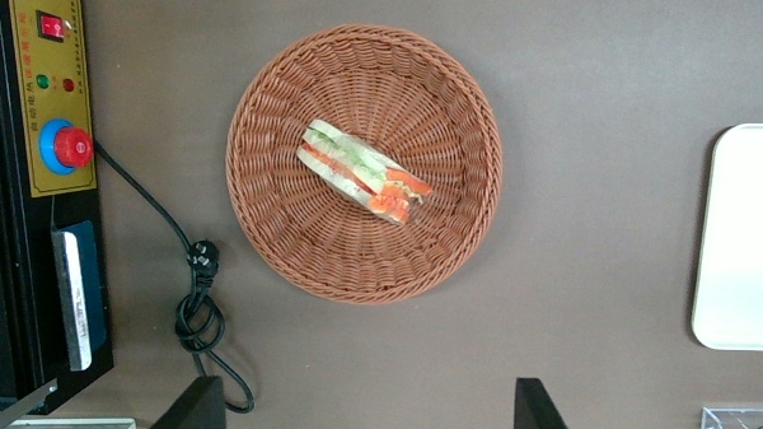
Q1. left/right + up/down from the gripper's centerline to the sandwich at pixel 364,171
Report lengths in cm.
A1. 2.9 left and 5.4 up

Q2. Along the line the hand is pointing, how far ahead of the fingertips does the sandwich at pixel 364,171 lie? Report lengths in cm.
A2. 30.8

